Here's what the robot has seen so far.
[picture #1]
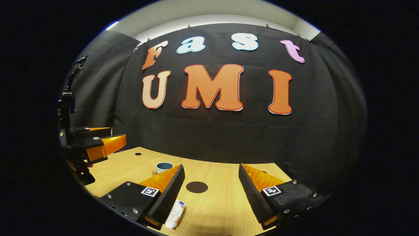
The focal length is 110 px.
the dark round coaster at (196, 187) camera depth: 0.355 meters.
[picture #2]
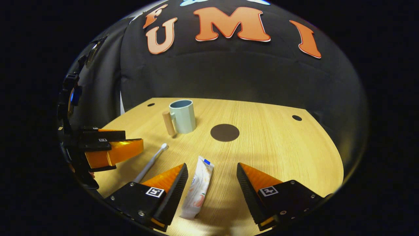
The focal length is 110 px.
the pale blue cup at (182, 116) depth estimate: 0.302 meters.
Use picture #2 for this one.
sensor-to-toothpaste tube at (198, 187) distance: 0.158 meters.
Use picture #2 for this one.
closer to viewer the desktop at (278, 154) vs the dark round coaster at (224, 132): The desktop.
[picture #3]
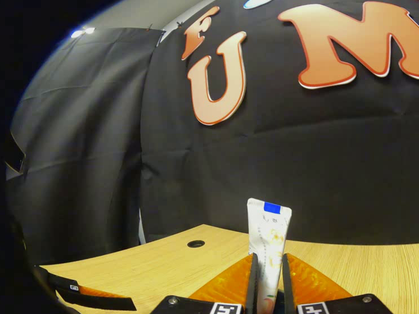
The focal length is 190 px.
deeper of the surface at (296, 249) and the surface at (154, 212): The surface at (154, 212).
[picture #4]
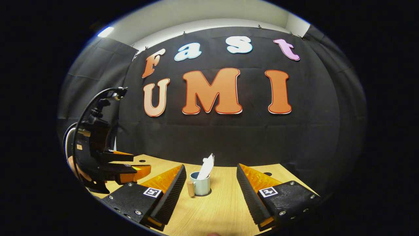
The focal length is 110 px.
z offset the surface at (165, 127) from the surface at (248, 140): 0.139 meters.
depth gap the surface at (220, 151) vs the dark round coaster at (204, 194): 0.278 meters.
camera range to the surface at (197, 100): 0.590 meters.
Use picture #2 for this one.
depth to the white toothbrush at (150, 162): 0.219 meters.
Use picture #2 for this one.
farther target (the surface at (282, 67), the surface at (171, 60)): The surface at (171, 60).
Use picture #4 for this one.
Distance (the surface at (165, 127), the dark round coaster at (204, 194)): 0.544 meters.
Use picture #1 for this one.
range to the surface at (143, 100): 0.701 meters.
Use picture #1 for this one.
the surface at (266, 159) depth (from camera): 0.543 meters.
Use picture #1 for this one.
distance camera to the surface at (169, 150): 0.687 meters.
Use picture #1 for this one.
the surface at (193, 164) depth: 0.579 meters.
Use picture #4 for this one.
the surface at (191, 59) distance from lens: 0.600 meters.
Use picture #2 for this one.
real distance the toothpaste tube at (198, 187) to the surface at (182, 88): 0.606 meters.
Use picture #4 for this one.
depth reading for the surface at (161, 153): 0.708 meters.
